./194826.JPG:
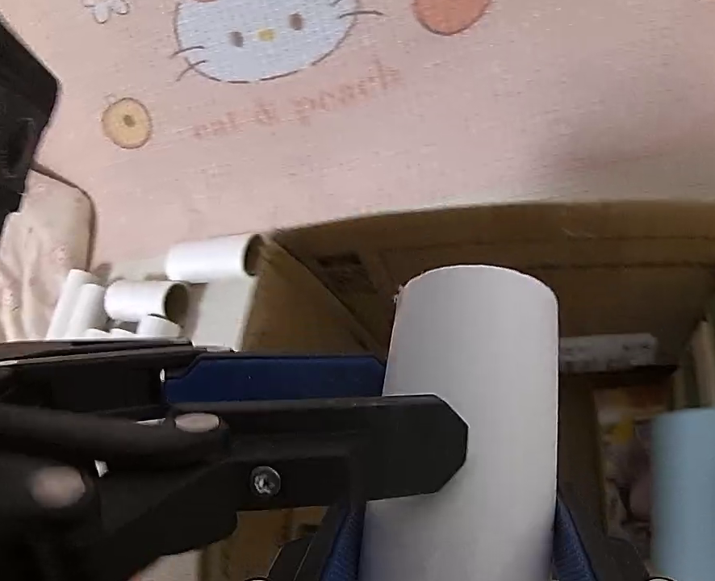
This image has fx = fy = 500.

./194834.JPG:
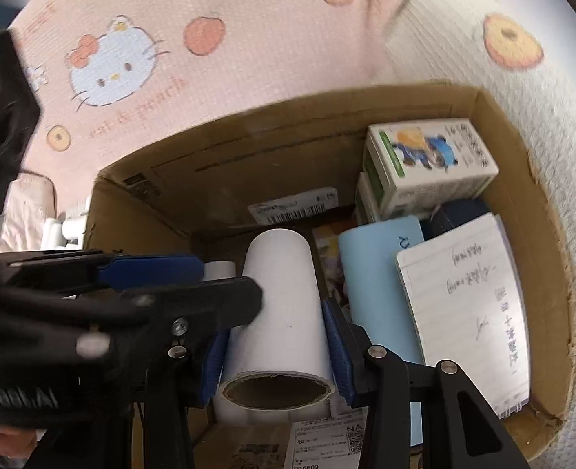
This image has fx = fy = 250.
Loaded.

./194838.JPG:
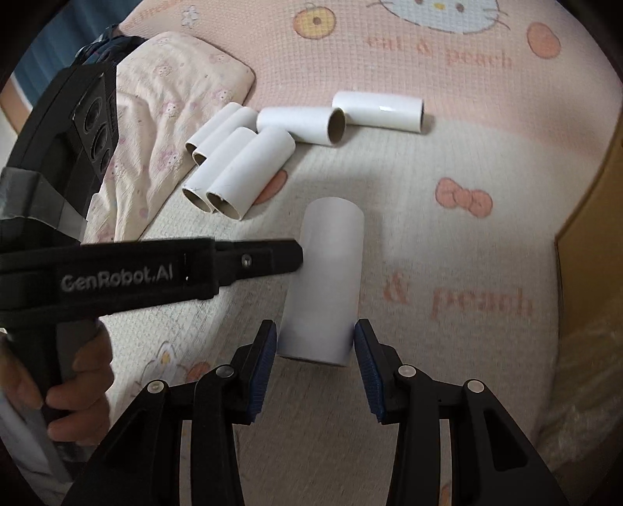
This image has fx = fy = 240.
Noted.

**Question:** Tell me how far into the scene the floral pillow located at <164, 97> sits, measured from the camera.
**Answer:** Its depth is about 25.4 cm.

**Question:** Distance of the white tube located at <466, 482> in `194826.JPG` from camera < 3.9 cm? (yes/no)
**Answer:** no

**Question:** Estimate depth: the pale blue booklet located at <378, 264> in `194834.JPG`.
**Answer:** I'd say 14.5 cm.

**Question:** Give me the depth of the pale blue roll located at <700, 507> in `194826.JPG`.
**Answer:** Close to 13.9 cm.

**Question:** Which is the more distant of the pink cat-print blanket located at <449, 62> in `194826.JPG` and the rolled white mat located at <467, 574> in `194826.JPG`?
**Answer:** I'd go with the pink cat-print blanket.

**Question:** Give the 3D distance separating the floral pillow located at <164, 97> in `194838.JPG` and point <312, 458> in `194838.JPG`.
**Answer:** Roughly 46.9 cm.

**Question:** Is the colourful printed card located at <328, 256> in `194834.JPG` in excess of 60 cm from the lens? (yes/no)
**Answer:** no

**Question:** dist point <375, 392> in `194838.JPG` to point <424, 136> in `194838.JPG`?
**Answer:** Looks like 24.5 cm.

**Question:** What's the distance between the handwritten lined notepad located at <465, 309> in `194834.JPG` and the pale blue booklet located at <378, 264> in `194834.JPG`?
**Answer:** Estimated: 6.2 cm.

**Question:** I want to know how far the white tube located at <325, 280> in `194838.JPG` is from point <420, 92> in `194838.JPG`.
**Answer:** Somewhere around 28.7 cm.

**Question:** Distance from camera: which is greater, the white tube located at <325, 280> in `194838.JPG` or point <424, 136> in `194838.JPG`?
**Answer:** That would be point <424, 136> in `194838.JPG`.

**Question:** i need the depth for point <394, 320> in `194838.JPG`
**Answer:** Around 14.5 cm.

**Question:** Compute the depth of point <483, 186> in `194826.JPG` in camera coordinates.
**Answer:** Roughly 40.2 cm.

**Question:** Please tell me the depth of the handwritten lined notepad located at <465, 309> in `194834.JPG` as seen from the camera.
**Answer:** About 11.2 cm from the camera.

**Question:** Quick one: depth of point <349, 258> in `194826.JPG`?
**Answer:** I'd say 20.5 cm.

